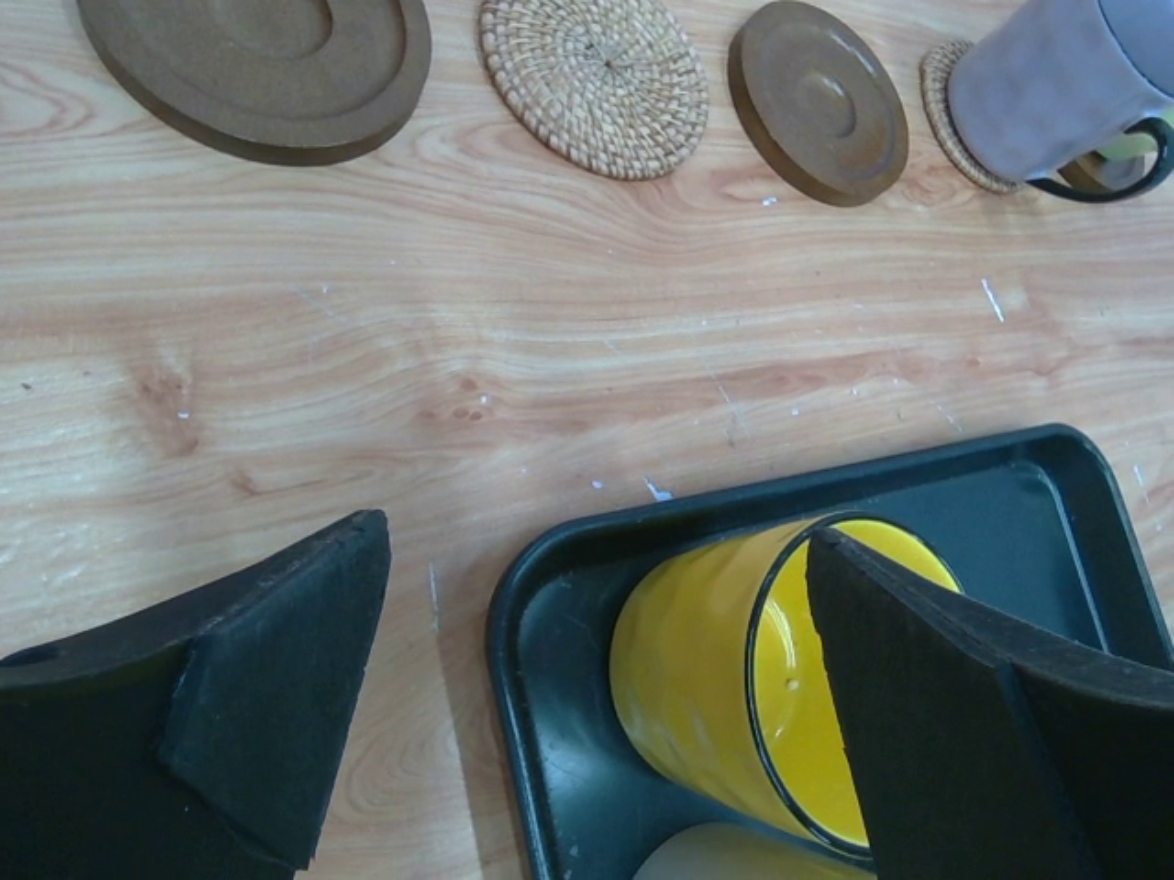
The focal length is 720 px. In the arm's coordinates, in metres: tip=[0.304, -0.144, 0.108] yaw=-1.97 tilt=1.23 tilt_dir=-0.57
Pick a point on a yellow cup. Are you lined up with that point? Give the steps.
Yellow cup: at (719, 682)
Spot straight below the gripper: (470, 585)
Offset right in the image ≈ 0.048 m
Offset up in the image ≈ -0.029 m
Image right, in the arm's axes = (cos(yaw), sin(yaw)) = (cos(-1.97), sin(-1.97)) = (-0.389, -0.921)
Image up, in the arm's axes = (-sin(yaw), cos(yaw)) = (0.921, -0.389)
Move = offset right * image right + offset up * image up = 0.048 * (-0.389, -0.921) + (-0.029) * (0.921, -0.389) = (-0.045, -0.033) m
Target = tip + move = (0.304, -0.144) + (-0.045, -0.033) = (0.259, -0.177) m
Length of the move = sqrt((-0.045)^2 + (-0.033)^2) = 0.056 m
Lined up (within 0.02 m)? 0.056 >= 0.02, so no
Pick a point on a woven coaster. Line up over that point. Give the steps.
Woven coaster: at (600, 77)
Spot straight below the gripper: (470, 585)
Offset right in the image ≈ 0.035 m
Offset up in the image ≈ 0.213 m
Image right, in the arm's axes = (cos(yaw), sin(yaw)) = (cos(-1.97), sin(-1.97)) = (-0.389, -0.921)
Image up, in the arm's axes = (-sin(yaw), cos(yaw)) = (0.921, -0.389)
Move = offset right * image right + offset up * image up = 0.035 * (-0.389, -0.921) + 0.213 * (0.921, -0.389) = (0.183, -0.115) m
Target = tip + move = (0.304, -0.144) + (0.183, -0.115) = (0.487, -0.259) m
Length of the move = sqrt(0.183^2 + (-0.115)^2) = 0.216 m
Already lined up (within 0.02 m)? 0.216 >= 0.02, so no
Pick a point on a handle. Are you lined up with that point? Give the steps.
Handle: at (1057, 187)
Spot straight below the gripper: (470, 585)
Offset right in the image ≈ 0.315 m
Offset up in the image ≈ 0.244 m
Image right, in the arm's axes = (cos(yaw), sin(yaw)) = (cos(-1.97), sin(-1.97)) = (-0.389, -0.921)
Image up, in the arm's axes = (-sin(yaw), cos(yaw)) = (0.921, -0.389)
Move = offset right * image right + offset up * image up = 0.315 * (-0.389, -0.921) + 0.244 * (0.921, -0.389) = (0.102, -0.385) m
Target = tip + move = (0.304, -0.144) + (0.102, -0.385) = (0.406, -0.529) m
Length of the move = sqrt(0.102^2 + (-0.385)^2) = 0.398 m
Lined up (within 0.02 m)? 0.398 >= 0.02, so no
